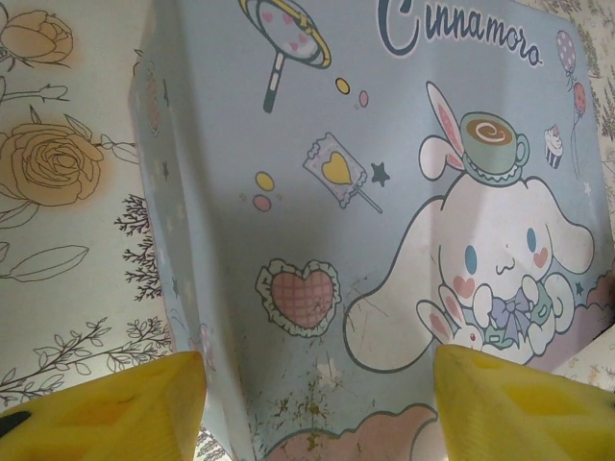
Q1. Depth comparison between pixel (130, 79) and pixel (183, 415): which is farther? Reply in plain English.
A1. Of pixel (130, 79) and pixel (183, 415), the one with the larger depth is pixel (130, 79).

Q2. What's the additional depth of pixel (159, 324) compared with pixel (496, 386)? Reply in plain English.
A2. Pixel (159, 324) sits deeper in the scene than pixel (496, 386), by 0.059 m.

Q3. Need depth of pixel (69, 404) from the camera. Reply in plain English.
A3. Measured from the camera, pixel (69, 404) is 0.068 m away.

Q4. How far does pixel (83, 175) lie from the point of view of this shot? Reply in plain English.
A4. From where the picture was taken, pixel (83, 175) is about 0.120 m away.

